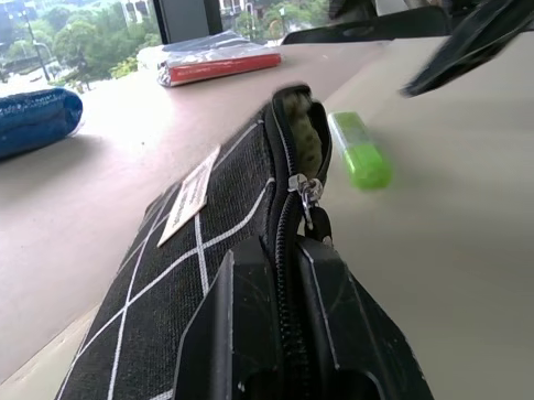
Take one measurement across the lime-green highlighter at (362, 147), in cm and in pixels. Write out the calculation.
True size ≈ 2.3 cm
Endpoints: (343, 156), (374, 143)
Size in pixels = √((374 − 343)² + (156 − 143)²) = 34 px
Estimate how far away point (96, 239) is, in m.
0.270
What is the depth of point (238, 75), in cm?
58.5
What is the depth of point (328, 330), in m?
0.065
